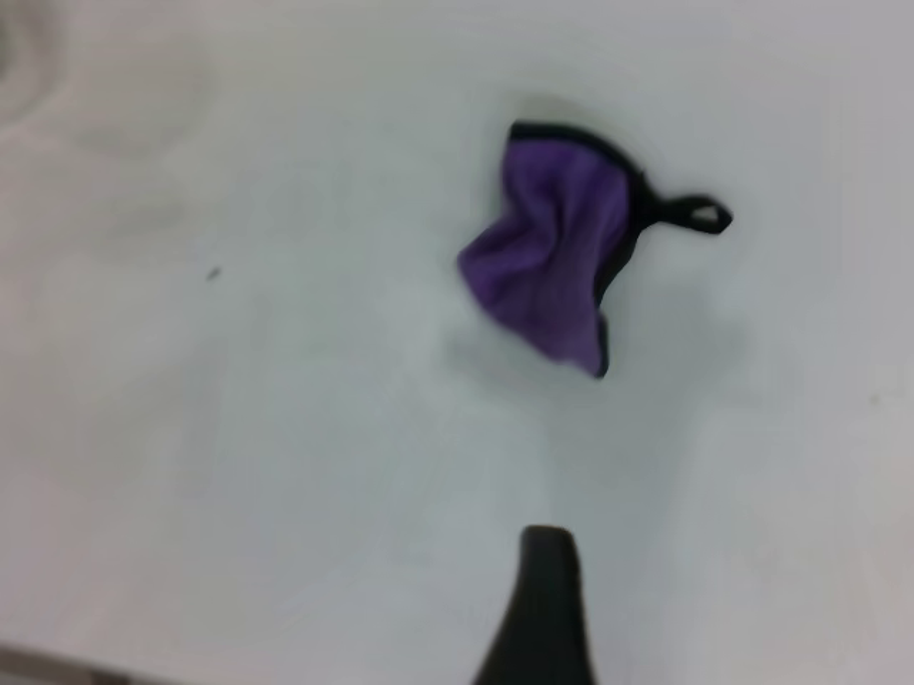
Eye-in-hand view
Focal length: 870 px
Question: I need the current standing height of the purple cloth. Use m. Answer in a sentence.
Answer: Its top is 0.021m up.

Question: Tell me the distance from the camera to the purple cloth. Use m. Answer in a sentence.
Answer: It's roughly 0.458m from the lens.

